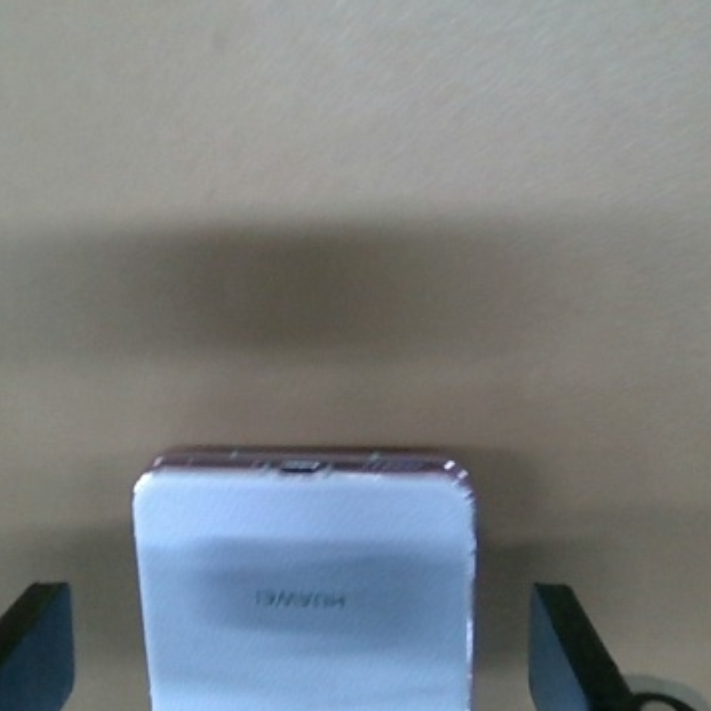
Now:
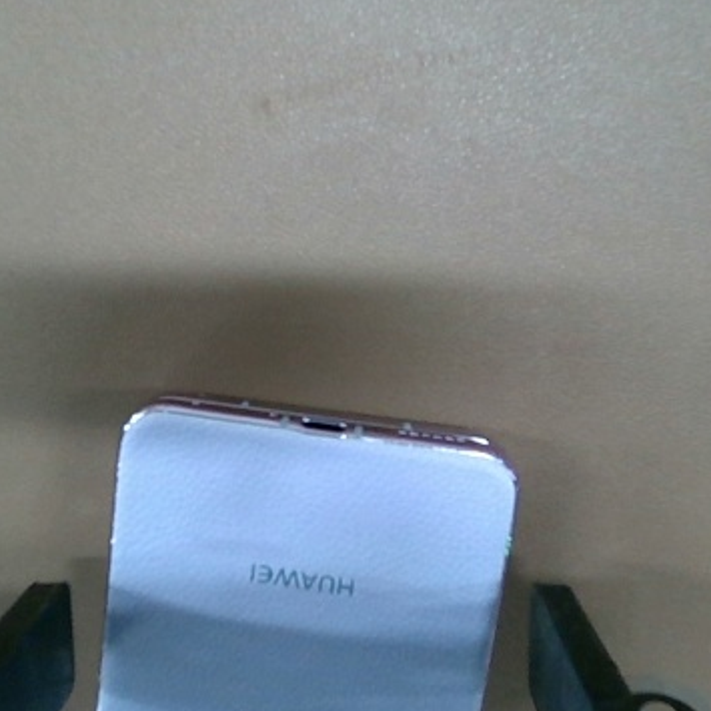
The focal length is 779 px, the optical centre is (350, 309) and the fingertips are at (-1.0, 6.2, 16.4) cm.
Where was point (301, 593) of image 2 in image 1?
[300, 610]
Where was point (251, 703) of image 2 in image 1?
[275, 703]
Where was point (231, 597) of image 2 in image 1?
[243, 619]
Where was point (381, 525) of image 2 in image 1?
[359, 547]
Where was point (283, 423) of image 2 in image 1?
[264, 471]
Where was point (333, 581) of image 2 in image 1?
[326, 598]
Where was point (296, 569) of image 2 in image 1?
[294, 591]
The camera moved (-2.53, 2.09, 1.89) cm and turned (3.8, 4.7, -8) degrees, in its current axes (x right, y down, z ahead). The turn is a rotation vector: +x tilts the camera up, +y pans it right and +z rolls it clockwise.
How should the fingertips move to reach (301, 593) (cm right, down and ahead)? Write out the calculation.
Same point in image 1: (300, 610)
Lens distortion: small
Corrected for the turn = (300, 610) rotated by (-3.8, -4.7, 8) degrees = (186, 660)
Parallax in x = 186 − 301 = -115 px
Pixels from centre = 186 − 350 = -164 px
Depth = (focal length × move right − pixels from centre × move ahead) ÷ parallax = (779 × (-2.53) − (-164) × 1.89) ÷ (-115) = (-1970.87 − (-309.96)) ÷ (-115) = -1660.91 ÷ (-115) = 14.4 cm
Right of the camera = (x − centre x) × depth ÷ focal length = (301 − 350) × 14.4 ÷ 779 = -0.9 cm
Down from the camera = (y − centre y) × depth ÷ focal length = (593 − 309) × 14.4 ÷ 779 = 5.2 cm
From the fingertips = (right, down, depth) − fingertips = (-0.9, 5.2, 14.4) − (-1.0, 6.2, 16.4) = (0.1, -1.0, -2.0) cm
Between the fingers? maybe
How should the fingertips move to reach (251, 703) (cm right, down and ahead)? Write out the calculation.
Same point in image 1: (275, 703)
Lens distortion: small
Corrected for the turn = (275, 703) rotated by (-3.8, -4.7, 8) degrees = (145, 757)
Parallax in x = 145 − 251 = -106 px
Pixels from centre = 145 − 350 = -205 px
Depth = (focal length × move right − pixels from centre × move ahead) ÷ parallax = (779 × (-2.53) − (-205) × 1.89) ÷ (-106) = (-1970.87 − (-387.45)) ÷ (-106) = -1583.42 ÷ (-106) = 14.9 cm
Right of the camera = (x − centre x) × depth ÷ focal length = (251 − 350) × 14.9 ÷ 779 = -1.9 cm
Down from the camera = (y − centre y) × depth ÷ focal length = (703 − 309) × 14.9 ÷ 779 = 7.5 cm
From the fingertips = (right, down, depth) − fingertips = (-1.9, 7.5, 14.9) − (-1.0, 6.2, 16.4) = (-0.9, 1.3, -1.5) cm
Between the fingers? maybe
